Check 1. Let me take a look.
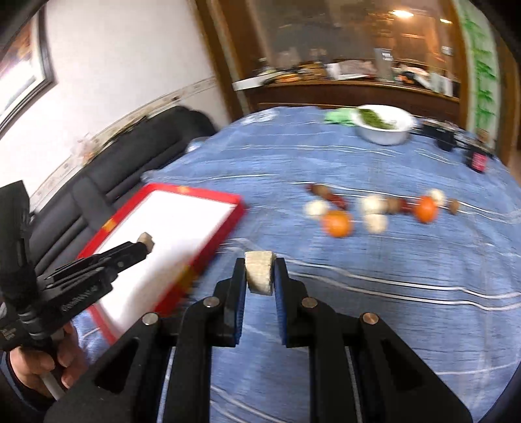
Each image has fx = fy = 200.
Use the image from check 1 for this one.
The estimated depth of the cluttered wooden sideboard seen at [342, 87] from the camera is 630 millimeters.
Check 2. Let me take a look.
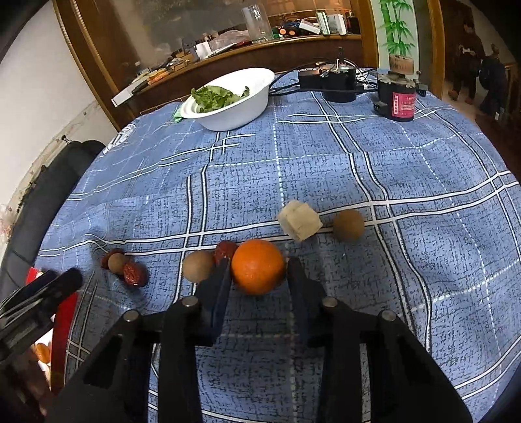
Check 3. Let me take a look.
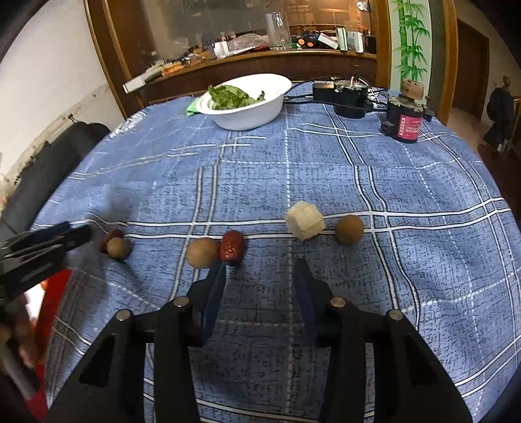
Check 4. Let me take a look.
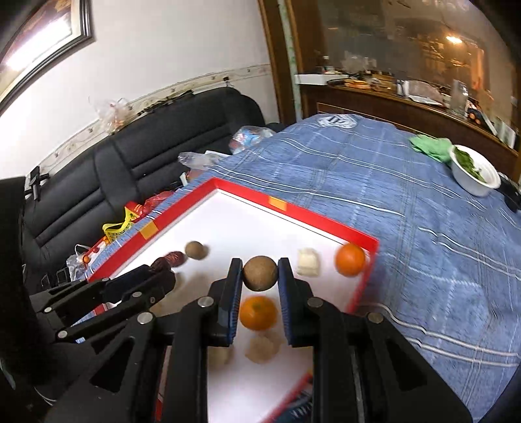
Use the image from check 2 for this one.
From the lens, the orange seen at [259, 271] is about 100 millimeters away.
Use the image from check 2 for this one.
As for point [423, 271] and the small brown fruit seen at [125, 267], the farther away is the small brown fruit seen at [125, 267].
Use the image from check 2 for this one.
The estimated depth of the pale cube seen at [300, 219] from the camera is 122 millimeters.
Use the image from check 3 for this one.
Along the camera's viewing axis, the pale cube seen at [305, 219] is 132 millimeters out.
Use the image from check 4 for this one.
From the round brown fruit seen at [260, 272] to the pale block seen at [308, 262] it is 98 millimeters.
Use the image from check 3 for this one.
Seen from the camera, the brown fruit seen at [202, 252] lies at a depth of 133 millimeters.
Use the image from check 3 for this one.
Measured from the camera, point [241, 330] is 105 millimeters away.
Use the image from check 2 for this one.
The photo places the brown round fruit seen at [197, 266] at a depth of 126 millimeters.
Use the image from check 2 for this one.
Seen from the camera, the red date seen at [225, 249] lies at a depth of 132 millimeters.
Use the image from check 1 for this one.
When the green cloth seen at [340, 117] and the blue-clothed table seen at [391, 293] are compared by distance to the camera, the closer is the blue-clothed table.
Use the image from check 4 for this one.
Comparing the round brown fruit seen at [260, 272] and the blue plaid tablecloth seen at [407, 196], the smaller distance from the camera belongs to the round brown fruit.
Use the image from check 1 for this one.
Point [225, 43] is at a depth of 974 millimeters.
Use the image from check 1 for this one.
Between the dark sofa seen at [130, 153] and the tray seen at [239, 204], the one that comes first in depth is the tray.
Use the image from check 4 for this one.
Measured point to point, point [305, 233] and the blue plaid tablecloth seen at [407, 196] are 168 millimeters apart.
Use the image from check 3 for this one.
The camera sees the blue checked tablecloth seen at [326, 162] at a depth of 188 millimeters.
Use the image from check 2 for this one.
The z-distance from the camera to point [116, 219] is 201 millimeters.
